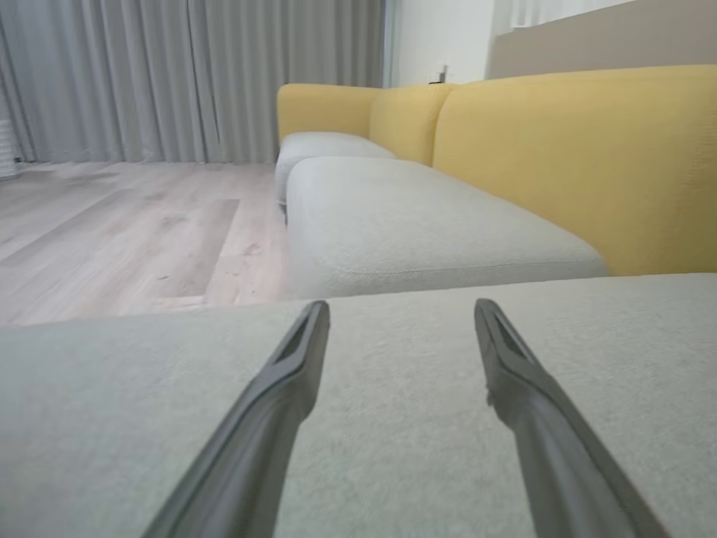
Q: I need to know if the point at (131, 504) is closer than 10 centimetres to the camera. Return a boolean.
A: false
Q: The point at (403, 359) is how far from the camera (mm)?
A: 270 millimetres
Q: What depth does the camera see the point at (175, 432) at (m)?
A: 0.214 metres
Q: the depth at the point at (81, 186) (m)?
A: 2.415 metres
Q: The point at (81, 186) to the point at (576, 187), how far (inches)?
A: 108.6 inches
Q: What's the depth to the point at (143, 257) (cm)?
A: 141.1 centimetres
